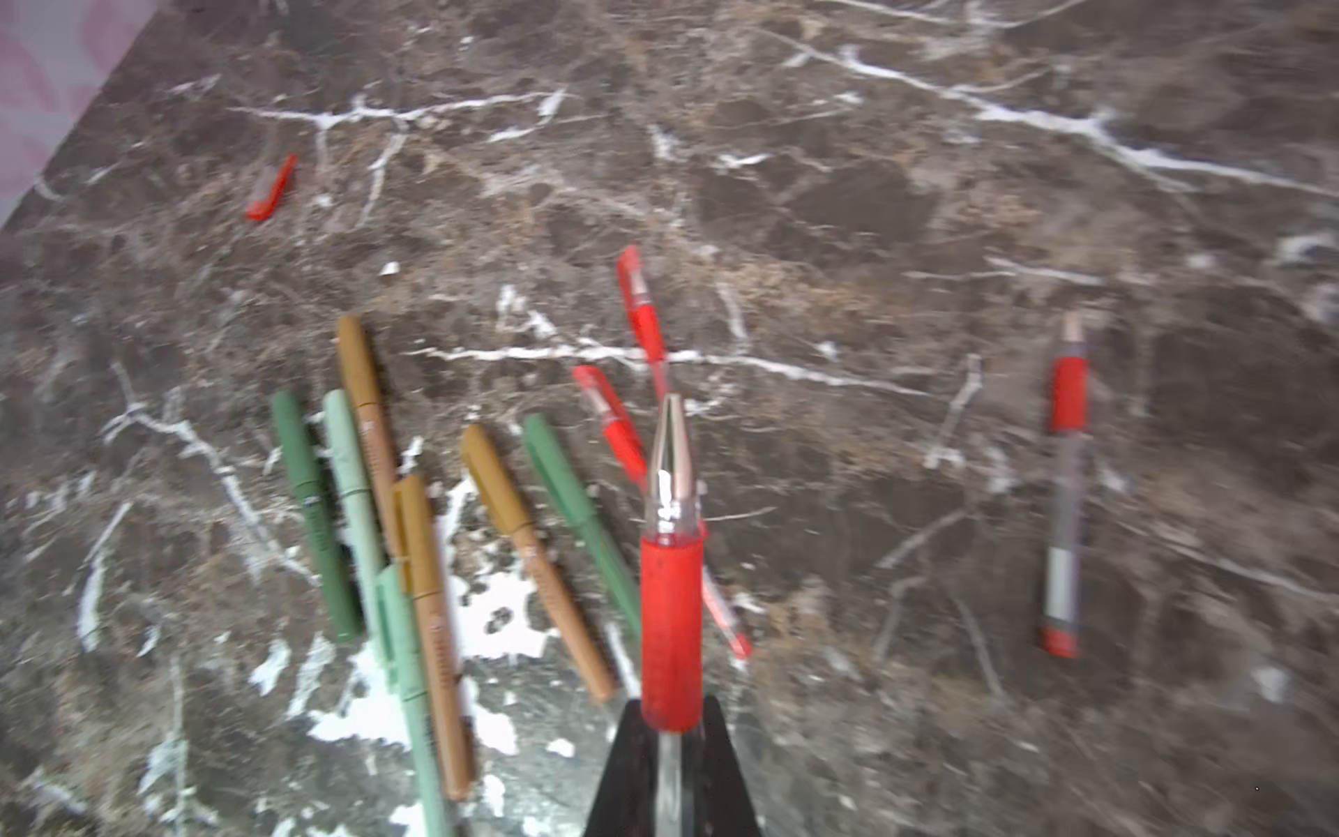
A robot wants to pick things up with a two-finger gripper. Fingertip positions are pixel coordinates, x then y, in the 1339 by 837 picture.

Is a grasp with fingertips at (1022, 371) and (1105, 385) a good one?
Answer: Yes

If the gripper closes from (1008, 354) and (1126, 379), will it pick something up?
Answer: Yes

